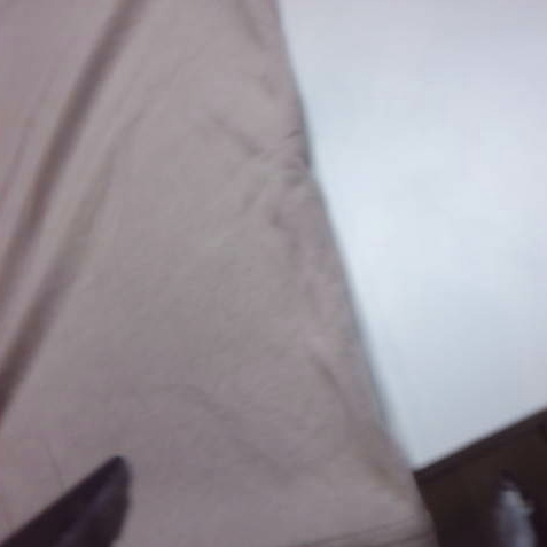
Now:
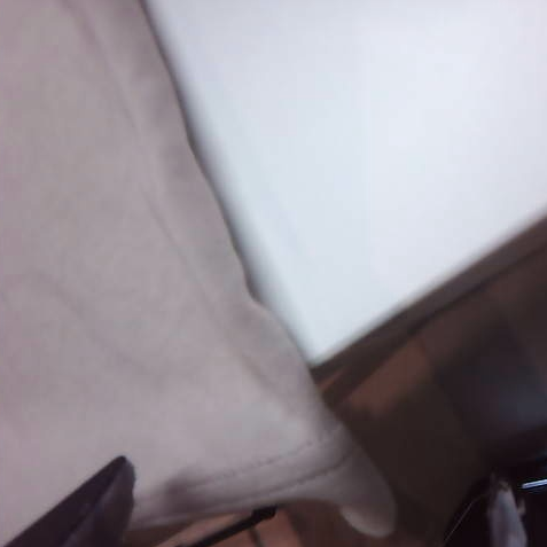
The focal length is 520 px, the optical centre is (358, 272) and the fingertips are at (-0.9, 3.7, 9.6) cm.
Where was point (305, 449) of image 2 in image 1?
[409, 521]
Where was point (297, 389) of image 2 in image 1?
[408, 482]
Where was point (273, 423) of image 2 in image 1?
[385, 504]
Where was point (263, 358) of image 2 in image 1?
[386, 460]
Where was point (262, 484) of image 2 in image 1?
[377, 541]
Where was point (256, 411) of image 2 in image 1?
[371, 497]
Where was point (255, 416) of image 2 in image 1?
[369, 501]
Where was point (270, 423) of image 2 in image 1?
[382, 505]
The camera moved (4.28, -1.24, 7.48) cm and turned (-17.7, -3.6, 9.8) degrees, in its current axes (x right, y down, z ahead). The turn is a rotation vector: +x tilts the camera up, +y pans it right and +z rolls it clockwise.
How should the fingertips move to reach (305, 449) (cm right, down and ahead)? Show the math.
In image 1: (409, 521)
Lens distortion: small
With the camera's turn undone = (409, 521) rotated by (17.7, 3.6, -9.8) degrees = (462, 333)
Shift in x = 462 - 305 = 157 px
Pixels from centre = 462 - 358 = 104 px
Depth = (focal length × move right - pixels from centre × move ahead) / shift = (520 × 4.28 - 104 × 7.48) / 157 = (2225.6 - 777.92) / 157 = 1447.68 / 157 = 9.2 cm
Right of the camera = (x - centre x) × depth / focal length = (305 - 358) × 9.2 / 520 = -0.9 cm
Down from the camera = (y - centre y) × depth / focal length = (449 - 272) × 9.2 / 520 = 3.1 cm
Offset = (right, down, depth) - fingertips = (-0.9, 3.1, 9.2) - (-0.9, 3.7, 9.6) = (0.0, -0.6, -0.4) cm
Would closing now pinch that exact spot? yes
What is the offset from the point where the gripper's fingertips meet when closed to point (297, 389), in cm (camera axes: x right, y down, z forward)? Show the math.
In image 1: (408, 482)
Lens distortion: small
With the camera's turn undone = (408, 482) rotated by (17.7, 3.6, -9.8) degrees = (457, 299)
Shift in x = 457 - 297 = 160 px
Pixels from centre = 457 - 358 = 99 px
Depth = (focal length × move right - pixels from centre × move ahead) / shift = (520 × 4.28 - 99 × 7.48) / 160 = (2225.6 - 740.52) / 160 = 1485.08 / 160 = 9.3 cm
Right of the camera = (x - centre x) × depth / focal length = (297 - 358) × 9.3 / 520 = -1.1 cm
Down from the camera = (y - centre y) × depth / focal length = (389 - 272) × 9.3 / 520 = 2.1 cm
Offset = (right, down, depth) - fingertips = (-1.1, 2.1, 9.3) - (-0.9, 3.7, 9.6) = (-0.2, -1.6, -0.3) cm
Would closing now pinch that exact spot? maybe
